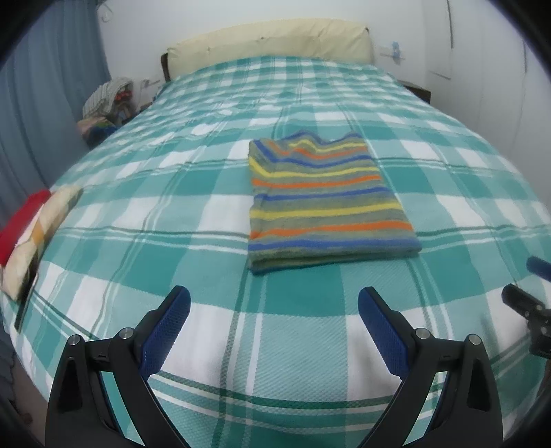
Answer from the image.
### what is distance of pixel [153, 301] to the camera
18.4 cm

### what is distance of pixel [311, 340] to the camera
14.8 cm

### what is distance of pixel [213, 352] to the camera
14.8 cm

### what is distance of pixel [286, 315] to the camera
16.7 cm

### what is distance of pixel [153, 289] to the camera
19.5 cm

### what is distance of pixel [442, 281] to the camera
15.7 cm

